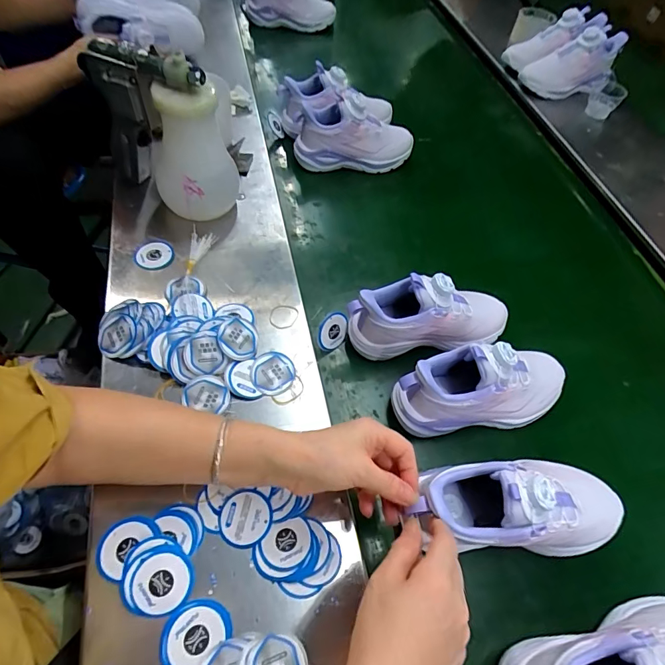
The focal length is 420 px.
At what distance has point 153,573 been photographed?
1.154ft

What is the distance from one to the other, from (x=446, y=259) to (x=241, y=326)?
0.325 meters

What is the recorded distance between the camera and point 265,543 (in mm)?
379

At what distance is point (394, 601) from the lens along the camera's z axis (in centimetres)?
27.8

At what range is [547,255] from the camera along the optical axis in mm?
656

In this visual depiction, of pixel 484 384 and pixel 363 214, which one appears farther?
pixel 363 214

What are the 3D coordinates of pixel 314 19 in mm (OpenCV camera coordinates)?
(-36, -635, 851)

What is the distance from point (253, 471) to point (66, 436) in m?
0.146

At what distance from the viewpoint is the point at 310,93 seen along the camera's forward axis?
0.693 meters

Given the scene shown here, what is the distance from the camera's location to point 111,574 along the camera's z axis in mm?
354

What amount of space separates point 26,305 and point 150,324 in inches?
39.67

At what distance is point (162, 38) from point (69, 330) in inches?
36.26

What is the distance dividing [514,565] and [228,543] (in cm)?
27.9

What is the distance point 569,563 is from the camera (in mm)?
422

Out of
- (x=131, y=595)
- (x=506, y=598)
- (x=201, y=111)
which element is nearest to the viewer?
(x=131, y=595)

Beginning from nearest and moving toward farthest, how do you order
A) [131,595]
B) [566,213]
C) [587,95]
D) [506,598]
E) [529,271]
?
1. [131,595]
2. [506,598]
3. [529,271]
4. [566,213]
5. [587,95]

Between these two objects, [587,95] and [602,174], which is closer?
[602,174]

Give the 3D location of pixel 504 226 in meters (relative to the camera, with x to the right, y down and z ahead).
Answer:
(0.278, -0.171, 0.677)

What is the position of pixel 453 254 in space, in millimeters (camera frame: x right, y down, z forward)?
(182, -117, 631)

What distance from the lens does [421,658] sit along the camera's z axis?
10.33 inches

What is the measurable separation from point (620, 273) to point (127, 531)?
2.418 ft

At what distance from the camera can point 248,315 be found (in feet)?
1.662

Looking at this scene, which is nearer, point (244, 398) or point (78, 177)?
point (244, 398)
